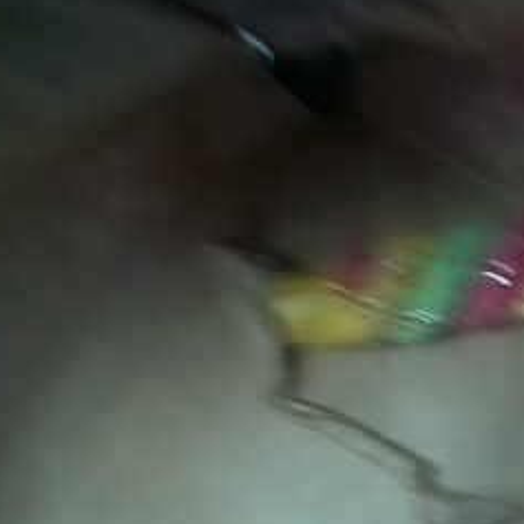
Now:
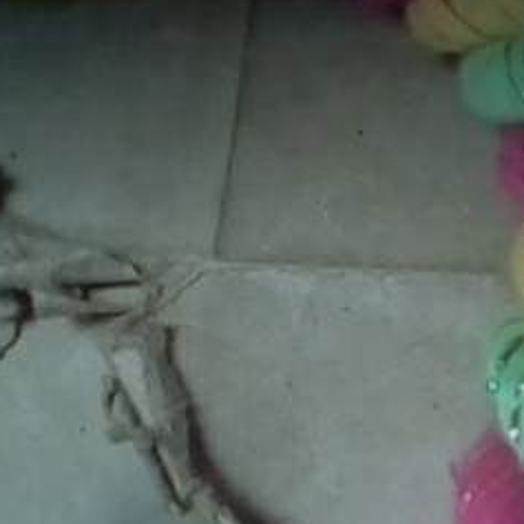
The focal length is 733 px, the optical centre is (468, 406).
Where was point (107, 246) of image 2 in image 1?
[505, 498]
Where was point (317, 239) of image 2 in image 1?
out of view
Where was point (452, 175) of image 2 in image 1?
out of view
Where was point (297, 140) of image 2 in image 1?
out of view
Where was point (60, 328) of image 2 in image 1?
out of view
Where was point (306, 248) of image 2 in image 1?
out of view
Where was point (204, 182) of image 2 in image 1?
out of view
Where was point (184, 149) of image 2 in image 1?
out of view
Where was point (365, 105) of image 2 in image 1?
out of view
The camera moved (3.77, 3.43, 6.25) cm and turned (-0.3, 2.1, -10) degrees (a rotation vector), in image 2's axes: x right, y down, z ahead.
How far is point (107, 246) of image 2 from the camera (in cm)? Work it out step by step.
Same point in image 1: (505, 498)
Lens distortion: too large to triangulate
Depth by eye ≈ 7.8 cm
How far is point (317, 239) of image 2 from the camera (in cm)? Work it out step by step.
Same point in image 1: out of view, so can't triangulate
Depth by eye ≈ 7.6 cm
